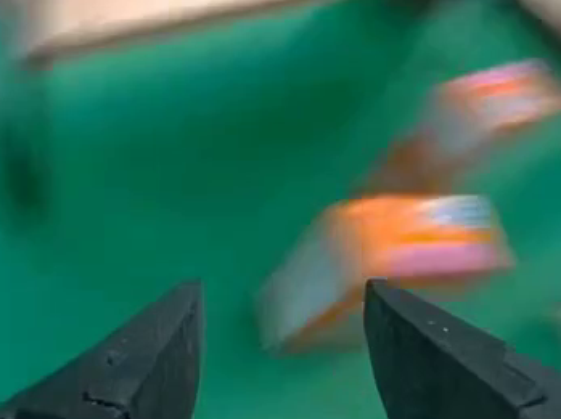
How much more forward travel do the fingers need to be level with the orange box @ x=378, y=252? 4.4 inches.
Are you pointing at the orange box @ x=378, y=252 closely enough that the miss is under 2 inches? Write 1 for yes and 0 for no. 0
